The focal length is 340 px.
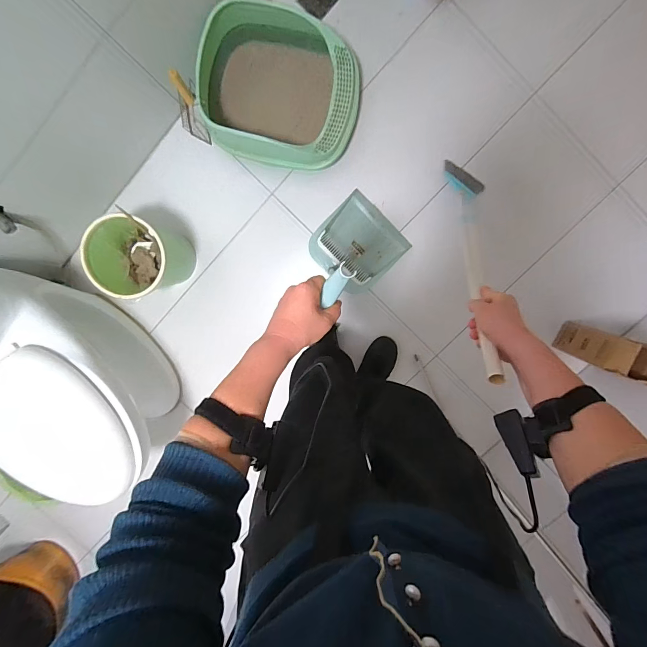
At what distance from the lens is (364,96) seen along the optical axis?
1.086m

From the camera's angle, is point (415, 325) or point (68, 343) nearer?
point (68, 343)

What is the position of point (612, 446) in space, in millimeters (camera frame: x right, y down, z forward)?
(249, 105, 288)

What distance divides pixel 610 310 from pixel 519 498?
30.80 inches

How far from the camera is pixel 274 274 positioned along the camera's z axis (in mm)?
1303

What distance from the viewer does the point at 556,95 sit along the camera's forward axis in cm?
103.8

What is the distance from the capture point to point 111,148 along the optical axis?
3.408 feet

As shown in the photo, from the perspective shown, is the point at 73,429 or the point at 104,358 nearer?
the point at 73,429

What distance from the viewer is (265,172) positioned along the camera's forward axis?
3.787 ft

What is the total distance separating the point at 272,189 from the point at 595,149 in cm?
105.5

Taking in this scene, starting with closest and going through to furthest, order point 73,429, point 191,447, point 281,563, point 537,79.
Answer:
point 191,447 < point 281,563 < point 73,429 < point 537,79

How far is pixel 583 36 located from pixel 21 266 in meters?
1.928

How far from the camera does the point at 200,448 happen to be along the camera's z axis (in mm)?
306

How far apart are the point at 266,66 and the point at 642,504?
52.23 inches

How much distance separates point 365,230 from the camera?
3.809 ft

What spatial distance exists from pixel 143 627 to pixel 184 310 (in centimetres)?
117.6

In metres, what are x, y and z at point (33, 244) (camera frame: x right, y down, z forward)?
(-0.887, -0.242, 1.082)

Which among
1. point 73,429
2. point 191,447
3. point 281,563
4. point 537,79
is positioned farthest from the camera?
point 537,79

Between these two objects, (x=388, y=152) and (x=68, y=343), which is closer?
(x=68, y=343)

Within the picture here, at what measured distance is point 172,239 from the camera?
1187 mm

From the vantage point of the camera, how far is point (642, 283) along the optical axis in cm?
115.2

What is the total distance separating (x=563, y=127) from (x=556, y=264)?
43.9 centimetres

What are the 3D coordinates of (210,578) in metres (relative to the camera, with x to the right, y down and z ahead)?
(-0.083, 0.188, 0.257)
